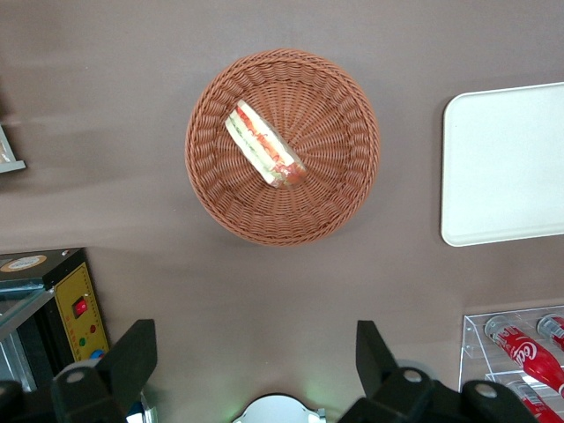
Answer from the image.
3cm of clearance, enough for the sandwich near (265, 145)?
No.
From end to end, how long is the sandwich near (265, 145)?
14.6cm.
